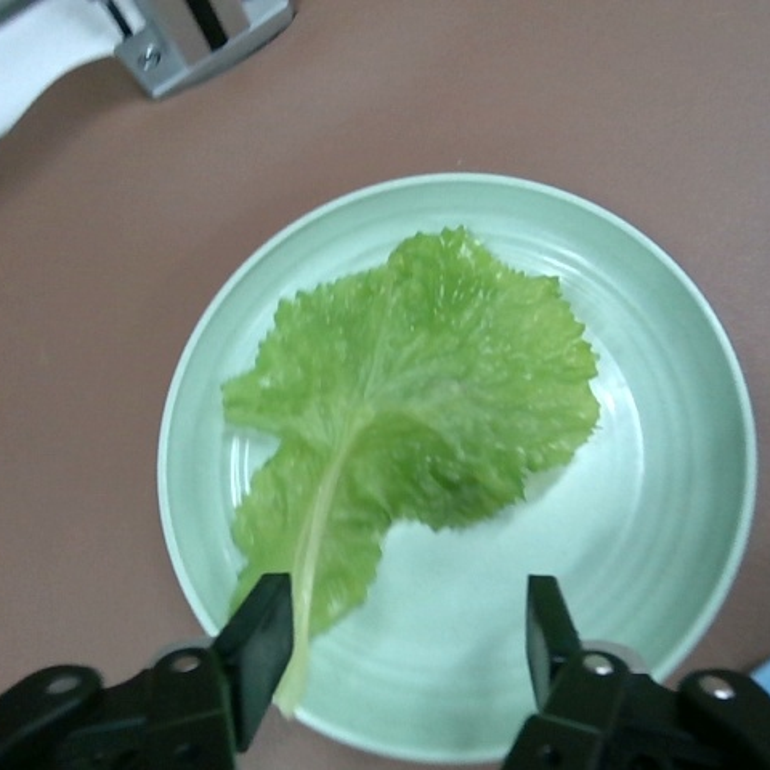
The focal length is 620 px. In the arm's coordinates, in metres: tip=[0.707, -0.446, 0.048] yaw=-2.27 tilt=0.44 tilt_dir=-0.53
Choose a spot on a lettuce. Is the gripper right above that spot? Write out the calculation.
Lettuce: at (417, 403)
Spot straight below the gripper: (427, 624)
Gap right in the picture ≈ 0.001 m
Gap up in the picture ≈ 0.069 m
Picture right, in the arm's axes = (cos(yaw), sin(yaw)) = (cos(-2.27), sin(-2.27)) = (-0.644, -0.765)
Picture up, in the arm's axes = (-sin(yaw), cos(yaw)) = (0.765, -0.644)
Move = gap right · picture right + gap up · picture up = 0.001 · (-0.644, -0.765) + 0.069 · (0.765, -0.644) = (0.052, -0.045) m
New position = tip + move = (0.707, -0.446) + (0.052, -0.045) = (0.759, -0.491) m
Distance to move = √(0.052² + (-0.045)²) = 0.069 m
Lined up (within 0.02 m)? 0.069 ≥ 0.02, so no
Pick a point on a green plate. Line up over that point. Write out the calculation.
Green plate: at (666, 483)
Spot straight below the gripper: (427, 624)
Gap right in the picture ≈ 0.083 m
Gap up in the picture ≈ 0.044 m
Picture right, in the arm's axes = (cos(yaw), sin(yaw)) = (cos(-2.27), sin(-2.27)) = (-0.644, -0.765)
Picture up, in the arm's axes = (-sin(yaw), cos(yaw)) = (0.765, -0.644)
Move = gap right · picture right + gap up · picture up = 0.083 · (-0.644, -0.765) + 0.044 · (0.765, -0.644) = (-0.020, -0.092) m
New position = tip + move = (0.707, -0.446) + (-0.020, -0.092) = (0.687, -0.538) m
Distance to move = √((-0.020)² + (-0.092)²) = 0.094 m
Already lined up (within 0.02 m)? 0.094 ≥ 0.02, so no
